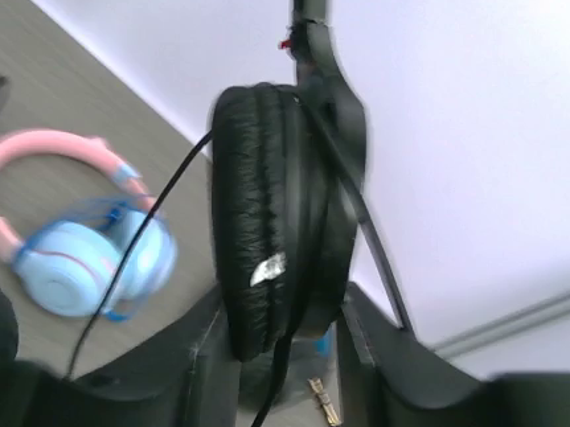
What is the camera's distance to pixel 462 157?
0.699 meters

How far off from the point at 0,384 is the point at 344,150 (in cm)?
8.5

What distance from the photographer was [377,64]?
643 mm

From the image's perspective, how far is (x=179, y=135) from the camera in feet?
2.414

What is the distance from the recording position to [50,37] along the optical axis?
654mm

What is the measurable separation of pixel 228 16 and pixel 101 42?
18.2 cm

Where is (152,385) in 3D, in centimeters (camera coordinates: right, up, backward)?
(-1.7, -2.3, -6.8)

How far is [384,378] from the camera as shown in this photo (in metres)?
0.073

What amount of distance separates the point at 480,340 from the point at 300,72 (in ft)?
2.820

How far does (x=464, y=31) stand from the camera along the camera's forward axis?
23.60 inches

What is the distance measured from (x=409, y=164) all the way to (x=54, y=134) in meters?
0.450

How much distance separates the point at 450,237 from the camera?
78.6cm

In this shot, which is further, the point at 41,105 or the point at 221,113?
the point at 41,105

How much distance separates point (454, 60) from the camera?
622 mm

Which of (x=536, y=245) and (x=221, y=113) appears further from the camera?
(x=536, y=245)

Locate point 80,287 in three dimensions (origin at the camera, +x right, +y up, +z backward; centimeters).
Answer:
(-17.7, -6.4, -44.8)

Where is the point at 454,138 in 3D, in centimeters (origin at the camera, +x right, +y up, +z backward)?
(22.5, 10.0, -68.4)

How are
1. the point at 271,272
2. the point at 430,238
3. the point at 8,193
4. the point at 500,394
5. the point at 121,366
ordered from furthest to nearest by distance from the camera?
the point at 430,238 > the point at 8,193 > the point at 271,272 > the point at 121,366 > the point at 500,394

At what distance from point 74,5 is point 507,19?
0.530 meters

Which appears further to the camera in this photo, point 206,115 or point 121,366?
point 206,115

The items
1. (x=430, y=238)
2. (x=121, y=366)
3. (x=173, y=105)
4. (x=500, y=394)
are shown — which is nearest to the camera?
(x=500, y=394)

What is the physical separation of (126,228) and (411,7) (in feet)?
1.317

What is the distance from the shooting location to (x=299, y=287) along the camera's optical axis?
0.364 ft
